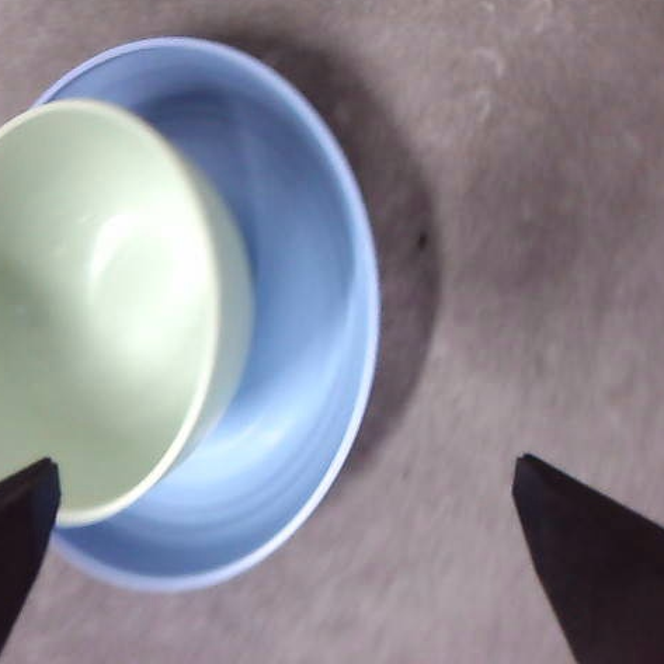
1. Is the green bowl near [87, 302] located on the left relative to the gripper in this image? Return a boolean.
true
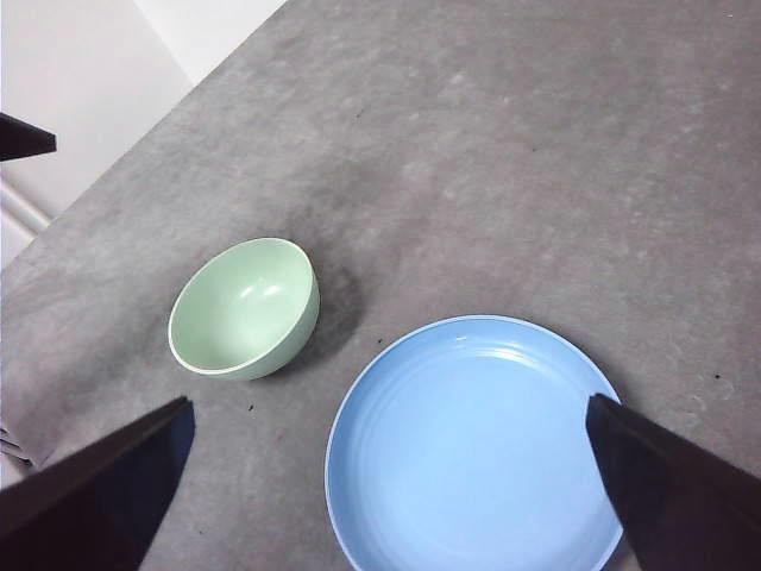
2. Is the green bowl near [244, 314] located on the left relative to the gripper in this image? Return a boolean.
true
